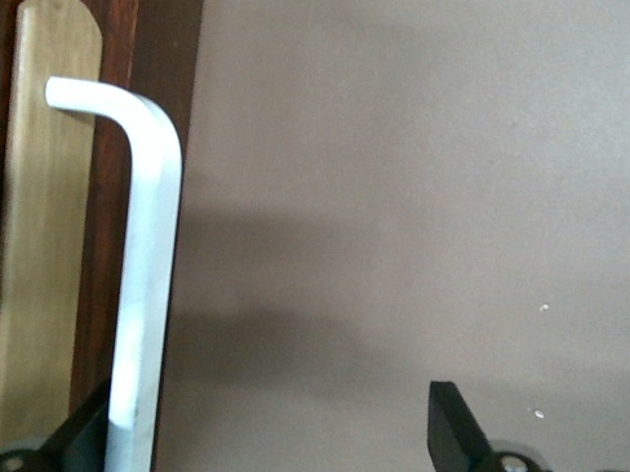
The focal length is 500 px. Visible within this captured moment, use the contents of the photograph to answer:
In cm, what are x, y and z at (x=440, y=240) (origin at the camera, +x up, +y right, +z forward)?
(-0.2, 6.4, 25.6)

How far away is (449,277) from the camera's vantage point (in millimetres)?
257

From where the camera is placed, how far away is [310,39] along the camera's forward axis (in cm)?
25.9

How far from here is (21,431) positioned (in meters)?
0.145

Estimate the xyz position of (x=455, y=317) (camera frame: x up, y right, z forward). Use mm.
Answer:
(-42, 72, 258)

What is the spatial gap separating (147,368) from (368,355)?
0.161m

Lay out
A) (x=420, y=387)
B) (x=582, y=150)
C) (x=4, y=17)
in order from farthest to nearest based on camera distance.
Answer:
(x=420, y=387) → (x=582, y=150) → (x=4, y=17)

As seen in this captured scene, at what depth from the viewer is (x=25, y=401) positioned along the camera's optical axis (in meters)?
0.145

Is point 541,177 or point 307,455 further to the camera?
point 307,455

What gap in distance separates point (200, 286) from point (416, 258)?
4.75 inches

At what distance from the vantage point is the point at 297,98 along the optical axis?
0.263 meters

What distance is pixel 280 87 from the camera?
10.42 inches

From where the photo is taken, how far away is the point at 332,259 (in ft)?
0.878

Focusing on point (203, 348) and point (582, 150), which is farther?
point (203, 348)

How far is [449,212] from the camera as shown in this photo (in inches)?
9.98

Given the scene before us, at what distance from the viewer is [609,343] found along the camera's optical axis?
0.802ft

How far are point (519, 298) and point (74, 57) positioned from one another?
22.0cm

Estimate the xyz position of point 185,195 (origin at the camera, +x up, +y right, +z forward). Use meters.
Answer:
(0.023, -0.073, 0.281)

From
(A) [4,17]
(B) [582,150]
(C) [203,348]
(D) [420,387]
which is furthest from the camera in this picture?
(C) [203,348]

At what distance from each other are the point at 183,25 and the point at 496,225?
0.186m

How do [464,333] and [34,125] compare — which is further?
[464,333]

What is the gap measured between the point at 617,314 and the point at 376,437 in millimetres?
137
